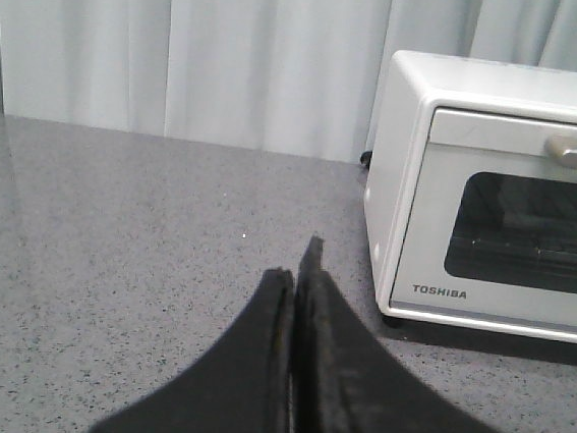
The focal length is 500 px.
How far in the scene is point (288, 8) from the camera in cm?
68.3

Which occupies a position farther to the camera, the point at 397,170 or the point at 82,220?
the point at 82,220

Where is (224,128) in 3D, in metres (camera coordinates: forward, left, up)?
(0.769, 0.099, 0.135)

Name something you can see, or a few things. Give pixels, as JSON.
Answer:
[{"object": "oven", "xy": [505, 194]}]

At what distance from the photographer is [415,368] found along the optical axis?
0.38 metres

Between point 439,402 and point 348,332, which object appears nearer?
point 439,402

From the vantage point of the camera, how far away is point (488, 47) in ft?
2.18

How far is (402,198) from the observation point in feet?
1.18

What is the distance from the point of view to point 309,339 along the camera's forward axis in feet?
0.31

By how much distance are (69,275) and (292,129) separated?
416 mm

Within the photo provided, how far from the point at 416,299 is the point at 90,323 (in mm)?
251

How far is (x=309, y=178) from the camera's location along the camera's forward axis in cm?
69.3

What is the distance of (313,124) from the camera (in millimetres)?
756

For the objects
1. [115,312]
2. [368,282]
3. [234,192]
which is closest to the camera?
[115,312]

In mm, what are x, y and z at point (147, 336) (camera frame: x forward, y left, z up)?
(386, 106, -90)

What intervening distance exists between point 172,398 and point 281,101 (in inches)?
27.76

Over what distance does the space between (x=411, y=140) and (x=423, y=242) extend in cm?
7.8

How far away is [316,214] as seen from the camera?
596 mm
